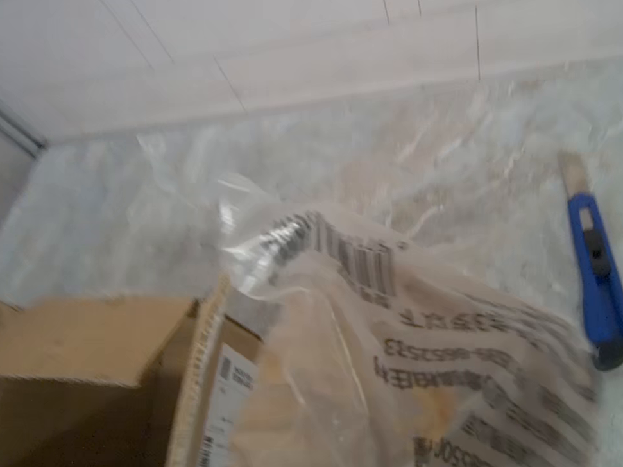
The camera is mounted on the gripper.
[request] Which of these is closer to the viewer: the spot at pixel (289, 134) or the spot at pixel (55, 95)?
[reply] spot at pixel (289, 134)
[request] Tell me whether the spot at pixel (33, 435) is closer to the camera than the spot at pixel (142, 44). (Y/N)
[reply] Y
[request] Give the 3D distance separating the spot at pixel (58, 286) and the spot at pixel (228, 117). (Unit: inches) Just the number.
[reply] 12.0
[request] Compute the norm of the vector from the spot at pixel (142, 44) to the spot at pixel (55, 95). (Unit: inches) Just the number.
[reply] 8.1
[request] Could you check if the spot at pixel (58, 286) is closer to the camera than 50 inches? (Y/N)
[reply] Y
